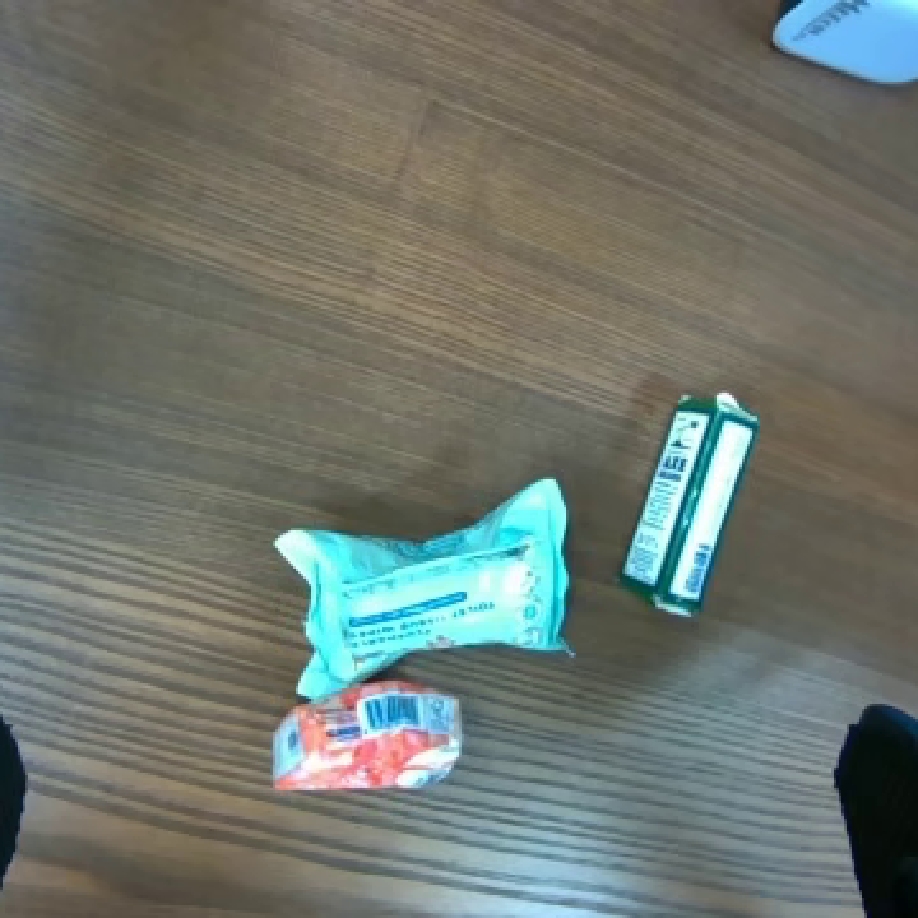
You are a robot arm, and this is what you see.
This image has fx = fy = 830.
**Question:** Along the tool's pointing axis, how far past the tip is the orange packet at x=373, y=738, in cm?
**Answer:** Along the tool axis, the orange packet at x=373, y=738 sits beyond the tool tip by 17.7 cm.

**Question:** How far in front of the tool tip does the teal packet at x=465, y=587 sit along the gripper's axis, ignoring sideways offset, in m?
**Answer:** In the pointing direction, the distance still to close between the jaws and the teal packet at x=465, y=587 is 0.208 m.

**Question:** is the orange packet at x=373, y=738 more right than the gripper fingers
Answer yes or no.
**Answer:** no

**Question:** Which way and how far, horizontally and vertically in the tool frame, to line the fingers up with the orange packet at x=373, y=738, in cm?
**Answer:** To center the orange packet at x=373, y=738 on the tool axis, the gripper moves 2.5 cm to the left and 17.2 cm down.

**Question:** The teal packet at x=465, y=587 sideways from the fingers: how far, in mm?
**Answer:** To line the gripper up with the teal packet at x=465, y=587, it needs to move 12 mm to the right.

